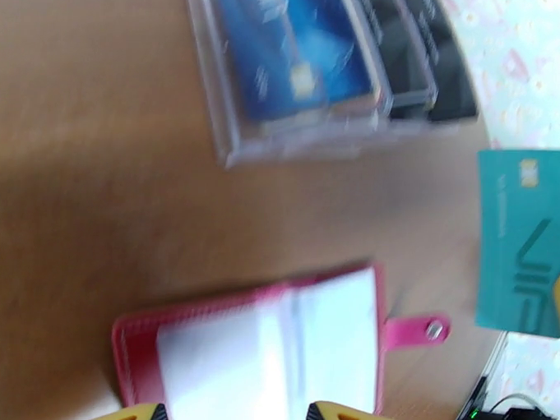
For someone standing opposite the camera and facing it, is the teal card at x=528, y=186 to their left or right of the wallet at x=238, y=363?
left
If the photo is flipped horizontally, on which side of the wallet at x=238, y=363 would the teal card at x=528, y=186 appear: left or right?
left
